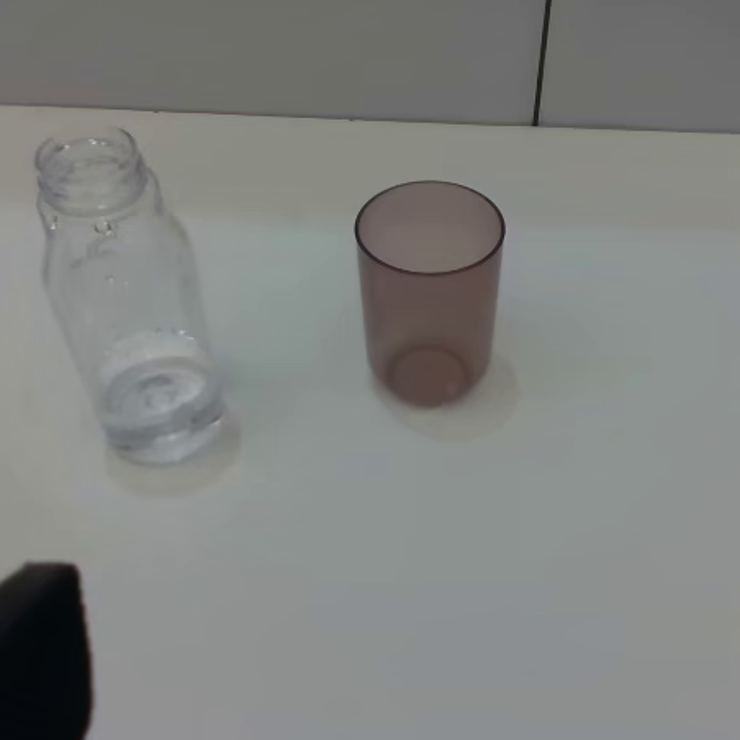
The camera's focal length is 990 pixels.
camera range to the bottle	16.5 inches
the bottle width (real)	2.4 inches
